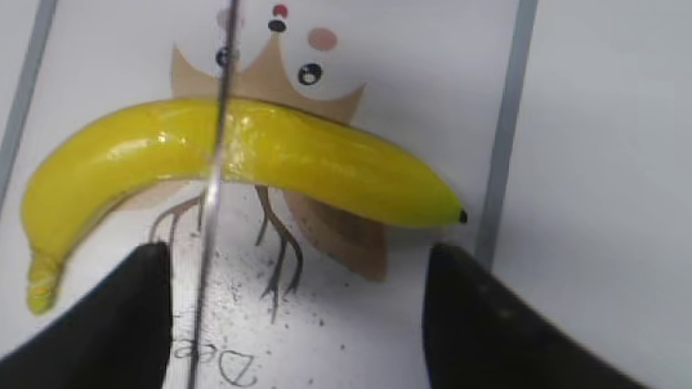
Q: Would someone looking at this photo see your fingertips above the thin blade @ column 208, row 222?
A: no
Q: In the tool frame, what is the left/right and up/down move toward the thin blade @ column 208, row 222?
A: 3.7 cm left / 6.5 cm down
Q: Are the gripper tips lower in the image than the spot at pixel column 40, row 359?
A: no
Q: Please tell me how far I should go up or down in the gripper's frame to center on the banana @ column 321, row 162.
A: 2.9 cm down
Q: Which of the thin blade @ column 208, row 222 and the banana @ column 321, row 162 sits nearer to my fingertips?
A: banana
